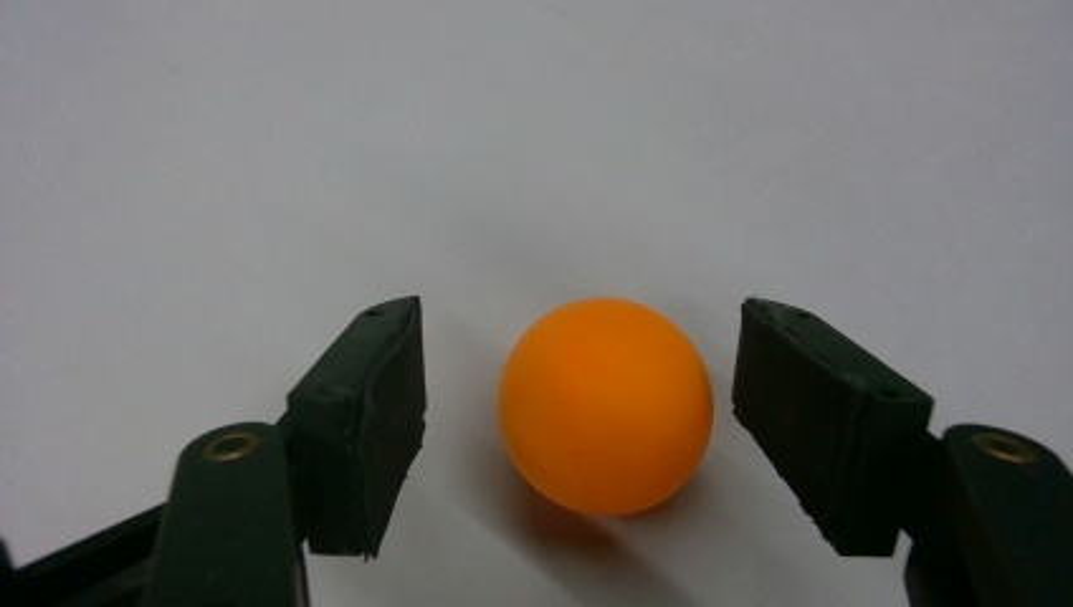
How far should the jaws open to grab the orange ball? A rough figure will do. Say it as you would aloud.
Four centimetres.
